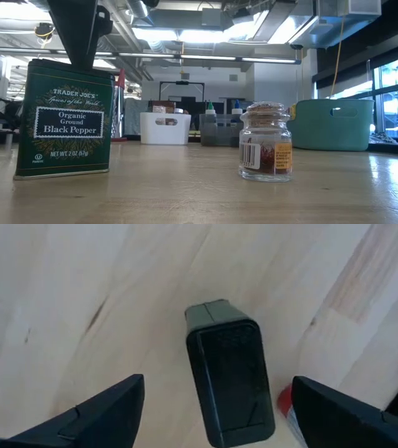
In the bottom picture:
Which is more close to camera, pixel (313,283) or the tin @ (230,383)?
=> the tin @ (230,383)
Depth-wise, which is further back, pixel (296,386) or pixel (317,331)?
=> pixel (317,331)
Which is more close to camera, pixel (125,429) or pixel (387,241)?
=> pixel (125,429)
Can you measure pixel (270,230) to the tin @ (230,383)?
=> 11.7 cm
